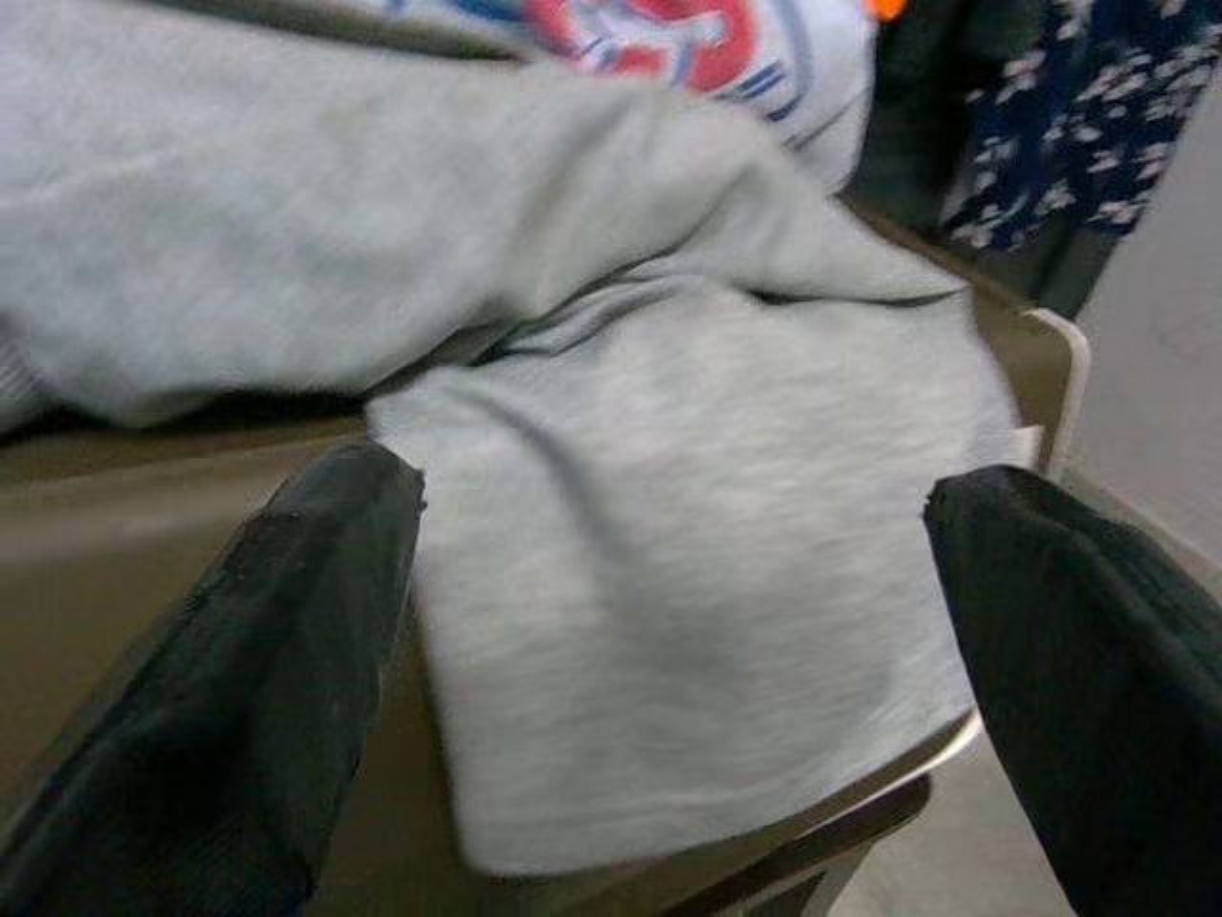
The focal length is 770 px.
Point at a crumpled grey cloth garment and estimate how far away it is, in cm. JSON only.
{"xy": [669, 575], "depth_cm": 18.8}
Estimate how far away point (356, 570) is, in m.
0.08
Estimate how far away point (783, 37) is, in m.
0.28
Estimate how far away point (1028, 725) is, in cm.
8.0
